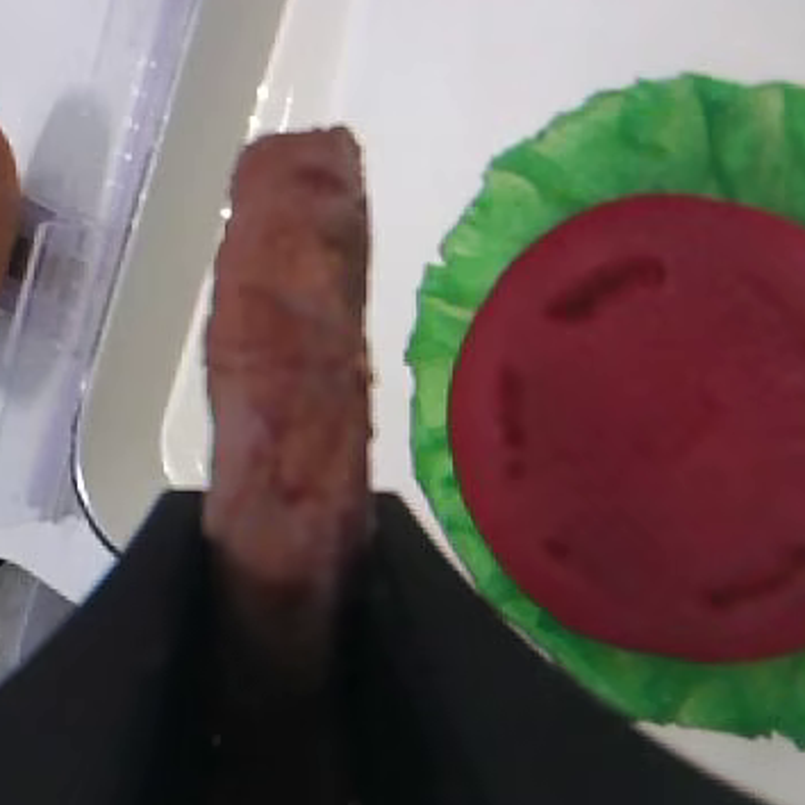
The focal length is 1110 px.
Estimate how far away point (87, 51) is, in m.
0.321
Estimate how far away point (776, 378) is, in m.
0.186
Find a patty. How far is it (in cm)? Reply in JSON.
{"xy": [287, 312], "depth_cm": 10.4}
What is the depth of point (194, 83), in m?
0.272
